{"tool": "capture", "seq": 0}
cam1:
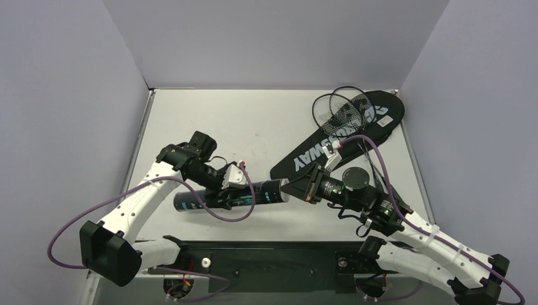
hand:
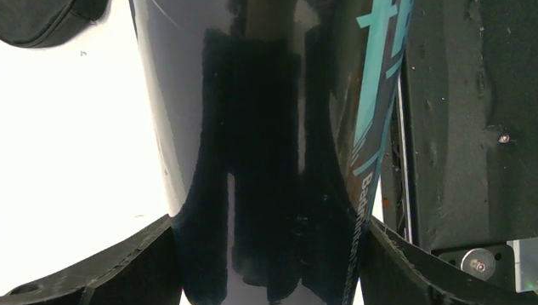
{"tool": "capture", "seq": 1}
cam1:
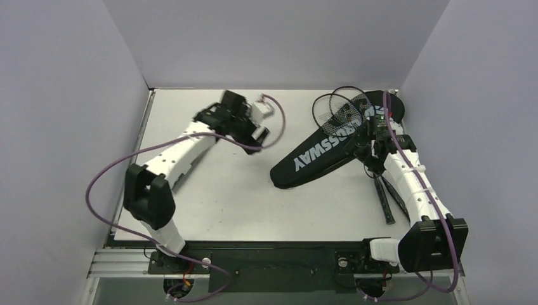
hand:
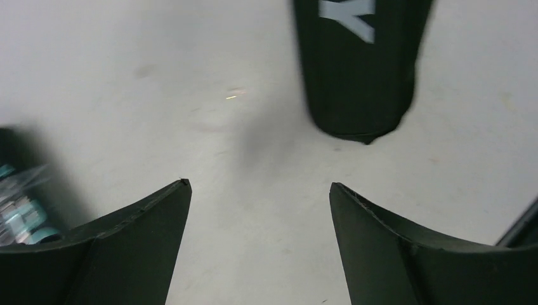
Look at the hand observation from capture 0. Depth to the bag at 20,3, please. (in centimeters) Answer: 27.6 centimeters
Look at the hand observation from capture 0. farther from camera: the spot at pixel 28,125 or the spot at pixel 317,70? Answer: The spot at pixel 28,125
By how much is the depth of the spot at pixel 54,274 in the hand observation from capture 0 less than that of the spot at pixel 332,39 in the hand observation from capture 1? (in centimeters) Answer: 20.0 centimeters
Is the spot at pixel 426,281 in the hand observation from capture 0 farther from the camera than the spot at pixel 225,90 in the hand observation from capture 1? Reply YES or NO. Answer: NO
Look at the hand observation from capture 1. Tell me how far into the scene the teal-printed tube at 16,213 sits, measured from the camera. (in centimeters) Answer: 25.6 centimeters
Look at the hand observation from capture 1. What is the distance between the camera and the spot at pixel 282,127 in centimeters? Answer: 30.3 centimeters
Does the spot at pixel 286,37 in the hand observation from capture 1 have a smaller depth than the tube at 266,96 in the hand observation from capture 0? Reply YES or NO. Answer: NO
